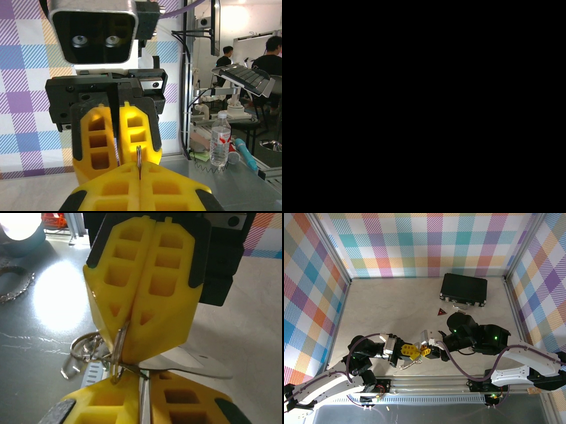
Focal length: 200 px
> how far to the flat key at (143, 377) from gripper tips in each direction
left: 0.1cm, up: 0.8cm and back: 0.6cm
